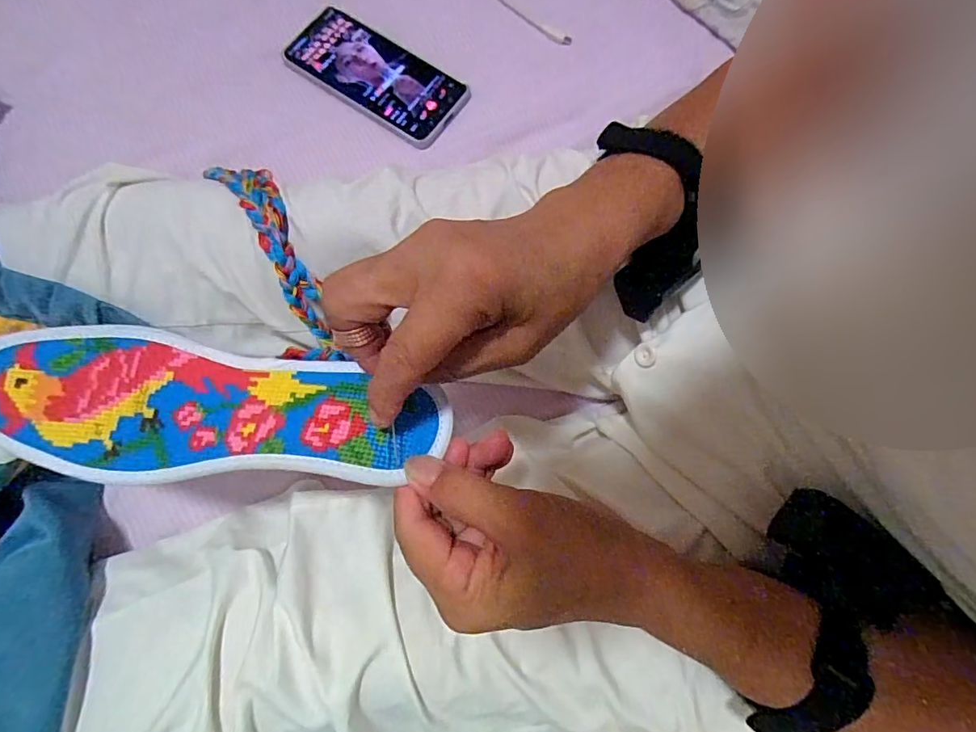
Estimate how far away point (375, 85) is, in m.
0.446
